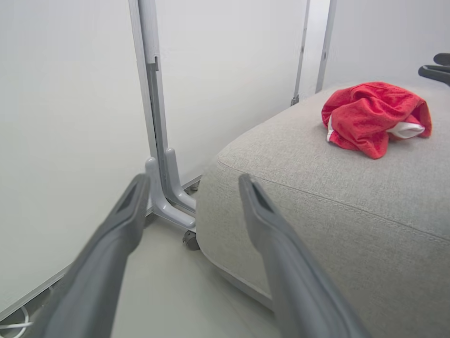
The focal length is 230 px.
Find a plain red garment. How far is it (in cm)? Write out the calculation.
Pixel: (365, 108)
Opposite edges: (366, 83), (385, 152)
Span in pixels = √((385 - 366)² + (152 - 83)²) = 72 px
Actual span ≈ 11.3 cm
Distance from the camera = focal length × actual span / span in pixels = 230 × 11.3 / 72 = 36.1 cm
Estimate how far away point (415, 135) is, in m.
0.357
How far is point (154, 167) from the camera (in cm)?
68.0
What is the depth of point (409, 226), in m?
0.260
